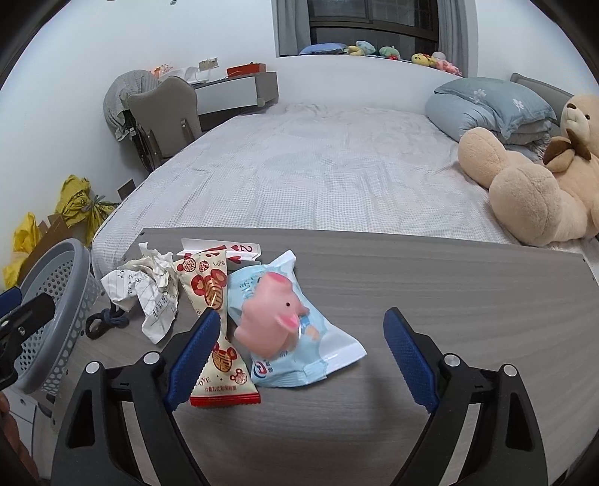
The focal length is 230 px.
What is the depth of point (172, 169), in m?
0.677
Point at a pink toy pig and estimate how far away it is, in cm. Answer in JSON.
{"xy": [269, 324], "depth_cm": 11.3}
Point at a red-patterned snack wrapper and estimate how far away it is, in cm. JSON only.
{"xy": [223, 383], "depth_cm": 12.7}
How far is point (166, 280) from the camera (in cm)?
17.5
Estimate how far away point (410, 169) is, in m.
0.575
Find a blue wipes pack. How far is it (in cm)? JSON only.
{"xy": [321, 350], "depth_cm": 13.3}
